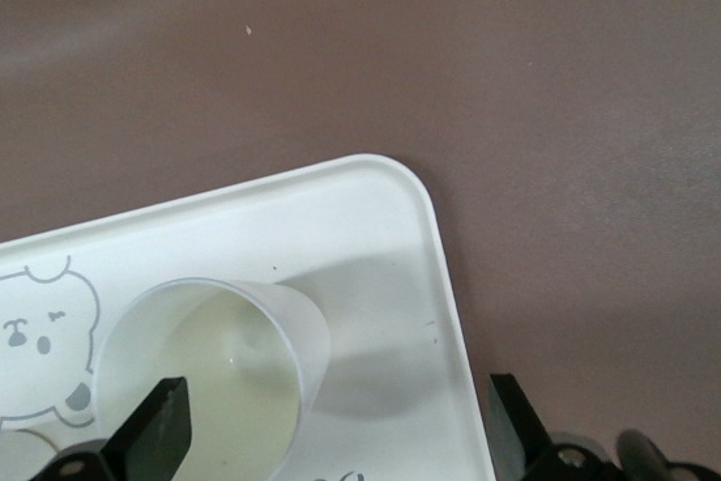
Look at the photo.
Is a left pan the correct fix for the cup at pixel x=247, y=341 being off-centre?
Yes.
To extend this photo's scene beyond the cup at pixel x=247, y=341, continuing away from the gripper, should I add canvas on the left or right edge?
Left.
